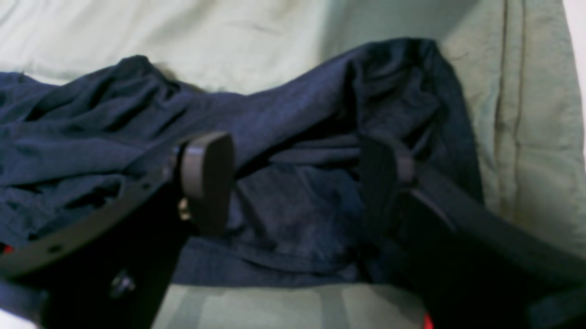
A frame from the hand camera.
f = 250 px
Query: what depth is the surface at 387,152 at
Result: Roughly 82 millimetres.
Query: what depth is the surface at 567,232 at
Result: Roughly 151 millimetres.
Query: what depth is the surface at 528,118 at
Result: Roughly 164 millimetres.
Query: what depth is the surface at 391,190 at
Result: Roughly 81 millimetres.
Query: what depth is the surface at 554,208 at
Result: Roughly 155 millimetres.
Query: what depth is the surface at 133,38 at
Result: Roughly 245 millimetres.
